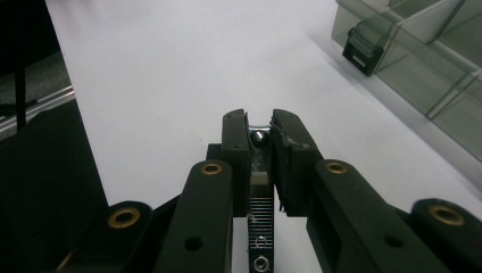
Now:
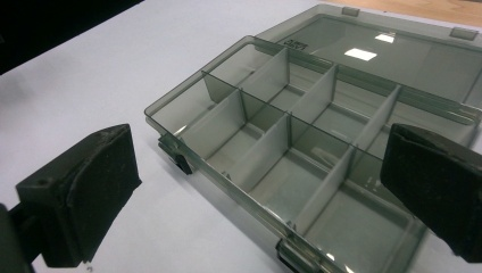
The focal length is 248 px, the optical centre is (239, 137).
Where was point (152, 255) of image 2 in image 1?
[324, 144]
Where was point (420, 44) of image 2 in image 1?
out of view
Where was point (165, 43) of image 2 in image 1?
out of view
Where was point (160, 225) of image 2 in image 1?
[331, 119]
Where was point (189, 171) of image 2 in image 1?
[369, 72]
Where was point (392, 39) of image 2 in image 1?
out of view
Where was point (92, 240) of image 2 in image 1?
on the gripper
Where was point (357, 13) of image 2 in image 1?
out of view
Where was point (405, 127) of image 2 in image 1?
out of view
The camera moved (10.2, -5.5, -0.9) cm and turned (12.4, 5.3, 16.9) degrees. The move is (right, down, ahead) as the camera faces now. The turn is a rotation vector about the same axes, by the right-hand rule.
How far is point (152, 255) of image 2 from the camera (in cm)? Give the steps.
Same point in image 1: (324, 144)
Lens distortion: small
Corrected for the turn = (324, 144) rotated by (-12.4, -5.3, -16.9) degrees = (307, 175)
Disparity in x = 307 - 152 = 155 px
Pixels from centre = 307 - 239 = 68 px
Depth = (focal length · move right - pixels from centre · move ahead) / disparity = (248 · 10.2 - 68 · (-0.9)) / 155 = (2529.6 - (-61.2)) / 155 = 2590.8 / 155 = 16.7 cm
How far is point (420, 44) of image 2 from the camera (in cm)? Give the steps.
Same point in image 1: out of view, so can't triangulate
Depth by eye ≈ 24.9 cm
